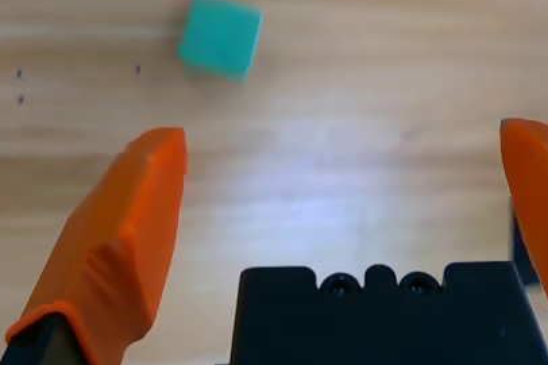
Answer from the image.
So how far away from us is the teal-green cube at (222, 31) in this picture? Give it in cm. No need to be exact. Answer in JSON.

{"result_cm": 30}

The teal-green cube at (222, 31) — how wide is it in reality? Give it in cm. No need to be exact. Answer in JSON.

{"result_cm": 4}

